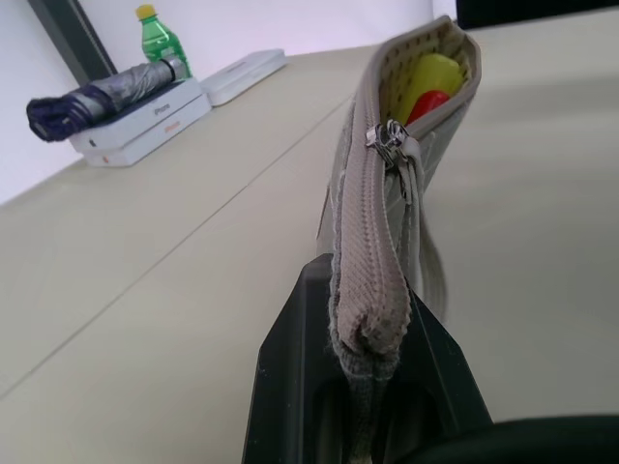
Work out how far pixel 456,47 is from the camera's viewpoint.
0.160 m

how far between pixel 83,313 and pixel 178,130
0.341 m

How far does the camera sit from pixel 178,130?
0.537 m

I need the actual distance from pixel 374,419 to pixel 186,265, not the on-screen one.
0.236 m

